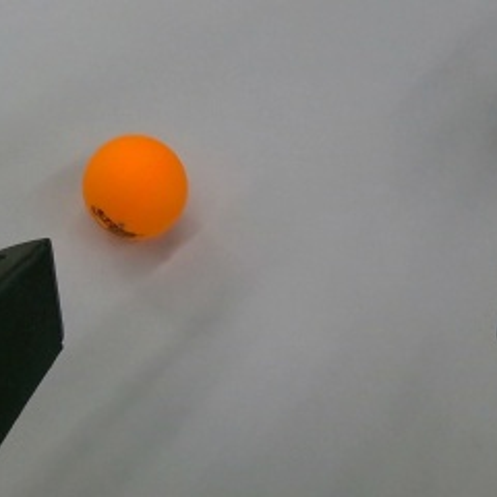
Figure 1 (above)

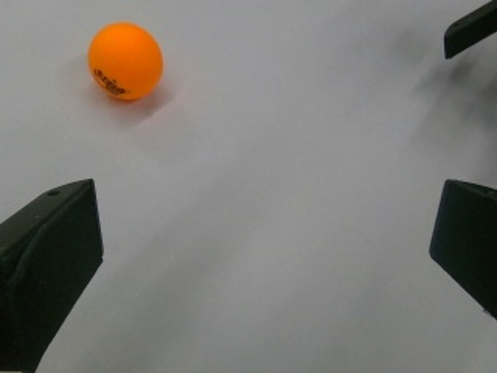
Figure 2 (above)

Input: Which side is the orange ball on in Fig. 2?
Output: left
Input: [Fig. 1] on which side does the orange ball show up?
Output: left
